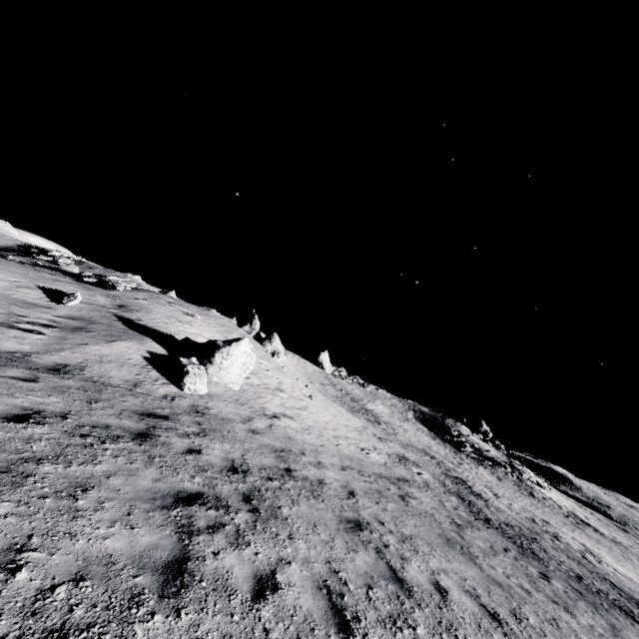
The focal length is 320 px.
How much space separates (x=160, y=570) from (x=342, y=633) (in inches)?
89.3

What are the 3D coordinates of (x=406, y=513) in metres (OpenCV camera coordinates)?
(2.83, 6.29, 10.35)

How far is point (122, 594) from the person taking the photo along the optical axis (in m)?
2.97

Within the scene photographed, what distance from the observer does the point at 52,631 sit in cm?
239

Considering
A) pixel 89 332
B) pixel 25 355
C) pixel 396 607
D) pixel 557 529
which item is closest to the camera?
pixel 396 607

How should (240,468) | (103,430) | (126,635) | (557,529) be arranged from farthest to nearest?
1. (557,529)
2. (240,468)
3. (103,430)
4. (126,635)

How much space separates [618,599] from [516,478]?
104 ft

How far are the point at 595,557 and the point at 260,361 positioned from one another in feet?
74.9

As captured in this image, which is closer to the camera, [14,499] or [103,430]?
[14,499]

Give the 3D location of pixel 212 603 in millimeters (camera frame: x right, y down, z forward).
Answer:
(-1128, 2985, 3357)

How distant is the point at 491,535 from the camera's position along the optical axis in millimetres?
12523

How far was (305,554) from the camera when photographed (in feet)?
16.9

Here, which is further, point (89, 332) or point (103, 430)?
point (89, 332)

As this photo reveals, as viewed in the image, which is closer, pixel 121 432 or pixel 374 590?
pixel 374 590

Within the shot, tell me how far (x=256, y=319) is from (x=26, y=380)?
2672 centimetres

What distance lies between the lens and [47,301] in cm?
1415

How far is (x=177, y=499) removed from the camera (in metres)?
5.05

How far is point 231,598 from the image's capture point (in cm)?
355

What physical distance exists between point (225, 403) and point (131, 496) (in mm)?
8761

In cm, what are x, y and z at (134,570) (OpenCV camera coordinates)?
(-191, 260, 330)

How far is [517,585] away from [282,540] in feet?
24.3

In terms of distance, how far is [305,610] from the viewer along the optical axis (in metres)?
3.90

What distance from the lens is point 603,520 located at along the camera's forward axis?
1619 inches
